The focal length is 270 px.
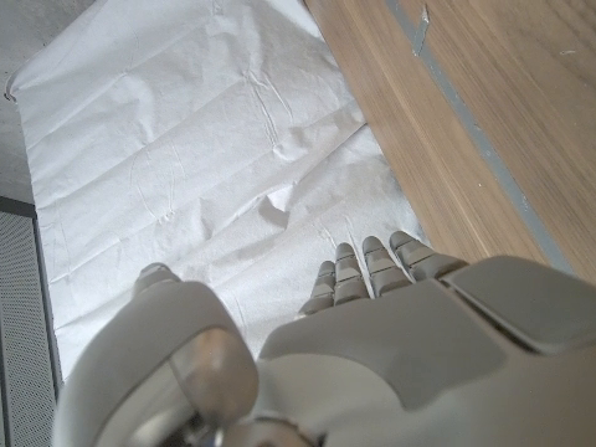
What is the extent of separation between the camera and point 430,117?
34.8 cm

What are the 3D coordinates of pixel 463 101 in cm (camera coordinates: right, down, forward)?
(15.3, -10.4, 27.8)

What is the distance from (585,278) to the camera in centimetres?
22.4

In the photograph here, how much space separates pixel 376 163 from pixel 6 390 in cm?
156.9

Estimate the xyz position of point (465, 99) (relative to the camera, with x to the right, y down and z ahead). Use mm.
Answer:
(152, -104, 276)

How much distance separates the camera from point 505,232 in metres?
0.295

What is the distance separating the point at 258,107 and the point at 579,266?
0.588 meters

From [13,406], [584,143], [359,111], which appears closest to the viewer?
[584,143]

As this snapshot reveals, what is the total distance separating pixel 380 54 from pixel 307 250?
33.2 cm

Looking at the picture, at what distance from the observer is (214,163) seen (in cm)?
64.7

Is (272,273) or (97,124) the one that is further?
(97,124)

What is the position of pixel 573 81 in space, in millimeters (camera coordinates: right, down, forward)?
(157, -75, 179)

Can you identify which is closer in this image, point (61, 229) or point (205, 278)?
point (205, 278)

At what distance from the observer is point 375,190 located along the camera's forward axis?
1.867 feet

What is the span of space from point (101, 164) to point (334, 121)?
62.3 cm

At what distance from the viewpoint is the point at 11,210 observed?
129.4 cm

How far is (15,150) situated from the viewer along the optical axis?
1114 mm

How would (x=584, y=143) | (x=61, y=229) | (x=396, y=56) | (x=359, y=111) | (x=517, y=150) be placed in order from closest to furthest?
(x=584, y=143), (x=517, y=150), (x=396, y=56), (x=359, y=111), (x=61, y=229)

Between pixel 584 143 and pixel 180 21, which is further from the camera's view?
pixel 180 21

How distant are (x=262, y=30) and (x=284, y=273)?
550 mm

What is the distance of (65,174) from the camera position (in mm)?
727

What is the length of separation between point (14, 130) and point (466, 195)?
155.5cm

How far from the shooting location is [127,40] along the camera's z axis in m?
0.782
